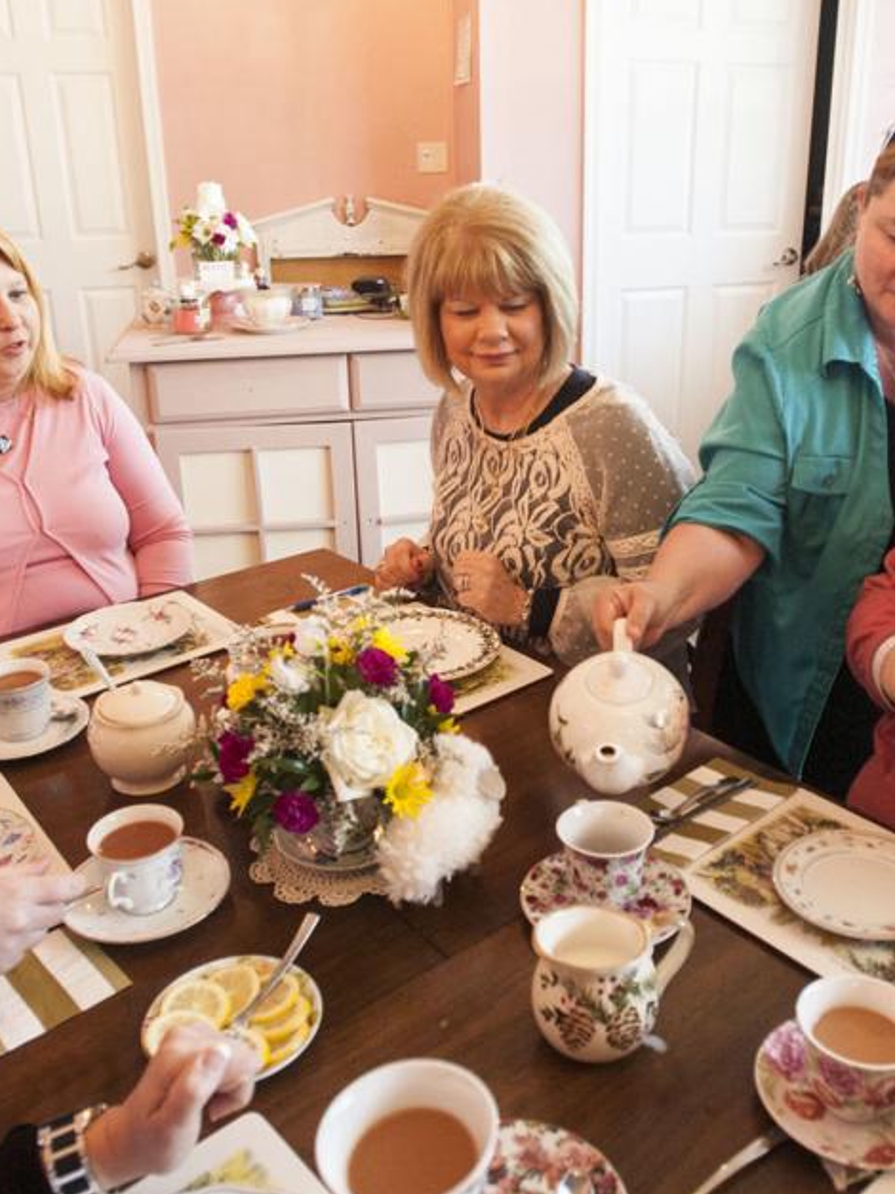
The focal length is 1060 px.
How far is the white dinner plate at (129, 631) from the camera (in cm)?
161.2
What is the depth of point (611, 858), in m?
0.990
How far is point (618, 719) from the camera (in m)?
1.089
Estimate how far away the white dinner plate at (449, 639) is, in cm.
152.8
